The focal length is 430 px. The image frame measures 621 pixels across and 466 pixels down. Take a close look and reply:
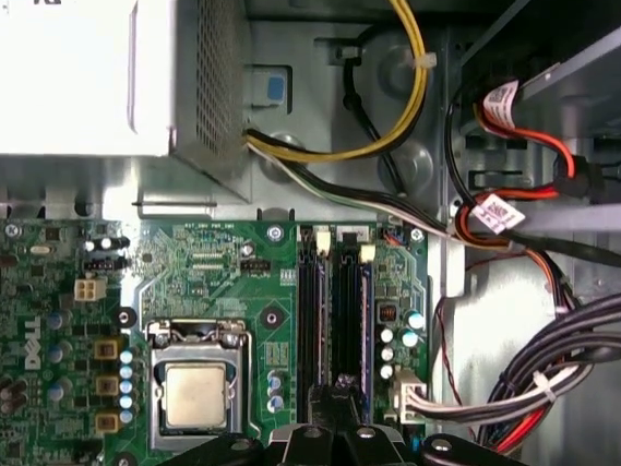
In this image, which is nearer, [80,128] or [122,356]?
[80,128]

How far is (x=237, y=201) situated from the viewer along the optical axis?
0.21 meters

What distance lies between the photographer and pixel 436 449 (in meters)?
0.10

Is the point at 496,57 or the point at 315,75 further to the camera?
the point at 315,75

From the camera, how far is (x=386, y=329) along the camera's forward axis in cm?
21.6

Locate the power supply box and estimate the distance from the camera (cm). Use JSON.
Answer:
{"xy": [67, 64], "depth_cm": 7.9}

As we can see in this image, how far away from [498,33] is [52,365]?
0.27 metres

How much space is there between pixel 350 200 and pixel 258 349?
90 millimetres

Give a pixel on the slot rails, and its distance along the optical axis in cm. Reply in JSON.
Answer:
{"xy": [346, 306], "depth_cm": 21.4}

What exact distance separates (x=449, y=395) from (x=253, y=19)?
23.2cm

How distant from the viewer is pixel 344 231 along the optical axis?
223mm

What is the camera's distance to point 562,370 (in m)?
0.17

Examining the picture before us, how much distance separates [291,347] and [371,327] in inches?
1.78

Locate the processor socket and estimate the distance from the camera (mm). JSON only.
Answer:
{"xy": [198, 395], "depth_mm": 215}

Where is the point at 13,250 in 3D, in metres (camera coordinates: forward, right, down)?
(0.216, -0.152, 0.009)

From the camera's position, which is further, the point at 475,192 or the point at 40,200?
the point at 475,192

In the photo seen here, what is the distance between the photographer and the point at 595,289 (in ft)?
0.60

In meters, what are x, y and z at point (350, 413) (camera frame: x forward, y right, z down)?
(0.125, 0.012, 0.052)

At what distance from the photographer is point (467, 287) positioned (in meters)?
0.24

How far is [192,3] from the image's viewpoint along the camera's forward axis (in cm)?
9.5
